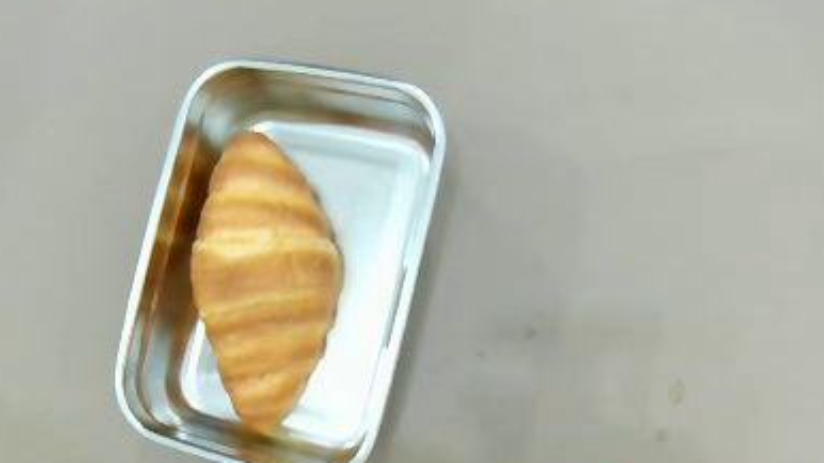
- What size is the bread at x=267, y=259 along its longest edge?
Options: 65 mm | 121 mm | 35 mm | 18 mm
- 121 mm
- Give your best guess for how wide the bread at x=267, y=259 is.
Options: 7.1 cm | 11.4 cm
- 7.1 cm
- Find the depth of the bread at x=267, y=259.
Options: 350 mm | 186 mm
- 350 mm
